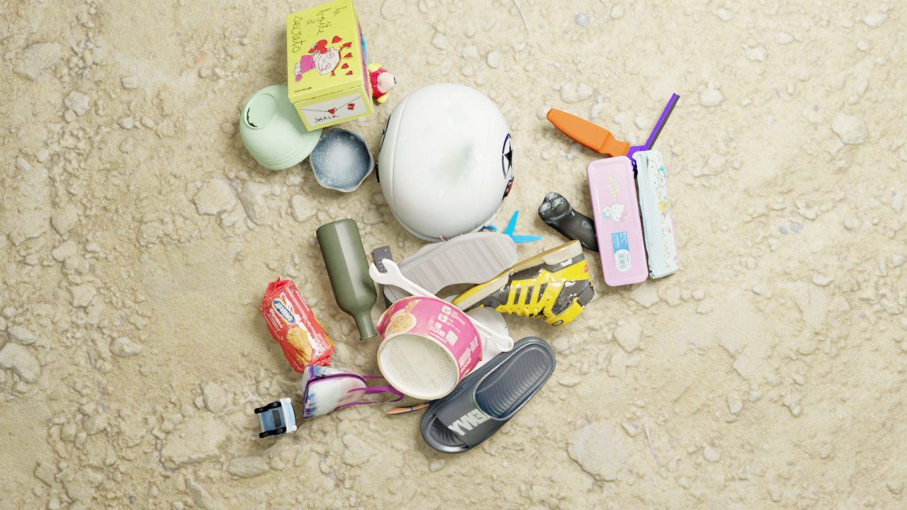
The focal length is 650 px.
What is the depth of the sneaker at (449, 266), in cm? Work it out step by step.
Edges: (381, 286), (517, 255)
Real span across the line of sight ≈ 23.2 cm
Apparent span = √((517 - 381)² + (286 - 255)²) = 139 px
Distance = focal length · real span / apparent span = 650 · 23.2 / 139 = 108.5 cm
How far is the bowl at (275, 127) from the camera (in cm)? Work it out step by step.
Edges: (250, 97), (302, 160)
Real span across the line of sight ≈ 14.0 cm
Apparent span = √((302 - 250)² + (160 - 97)²) = 82 px
Distance = focal length · real span / apparent span = 650 · 14.0 / 82 = 111.0 cm
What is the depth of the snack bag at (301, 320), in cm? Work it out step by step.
Edges: (270, 282), (325, 365)
Real span across the line of sight ≈ 17.3 cm
Apparent span = √((325 - 270)² + (365 - 282)²) = 100 px
Distance = focal length · real span / apparent span = 650 · 17.3 / 100 = 112.5 cm
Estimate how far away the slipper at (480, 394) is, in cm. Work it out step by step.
Edges: (427, 443), (551, 348)
Real span across the line of sight ≈ 26.3 cm
Apparent span = √((551 - 427)² + (443 - 348)²) = 156 px
Distance = focal length · real span / apparent span = 650 · 26.3 / 156 = 109.6 cm
